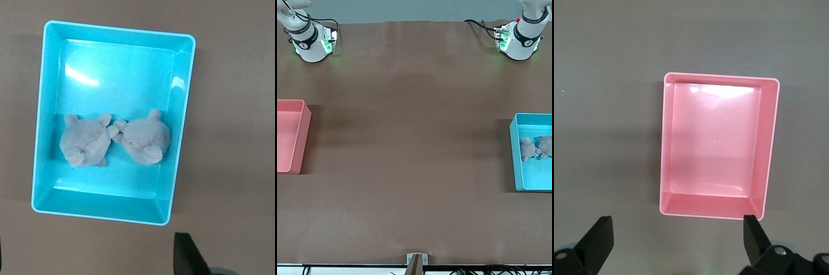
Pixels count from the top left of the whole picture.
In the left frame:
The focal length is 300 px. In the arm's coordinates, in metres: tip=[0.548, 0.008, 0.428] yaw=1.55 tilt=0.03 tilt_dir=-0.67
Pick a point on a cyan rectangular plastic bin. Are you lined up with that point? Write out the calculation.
Cyan rectangular plastic bin: at (50, 105)
Where the gripper would land: (104, 148)
Offset right in the picture ≈ -0.099 m
Offset up in the picture ≈ 0.082 m
Picture right, in the arm's axes = (cos(yaw), sin(yaw)) = (cos(1.55), sin(1.55)) = (0.021, 1.000)
Picture up, in the arm's axes = (-sin(yaw), cos(yaw)) = (-1.000, 0.021)
Move = offset right × picture right + offset up × picture up = -0.099 × (0.021, 1.000) + 0.082 × (-1.000, 0.021) = (-0.084, -0.097) m
Target = tip + move = (0.548, 0.008) + (-0.084, -0.097) = (0.464, -0.089) m
Distance to move = √((-0.084)² + (-0.097)²) = 0.128 m
Lined up (within 0.02 m)? 0.128 ≥ 0.02, so no
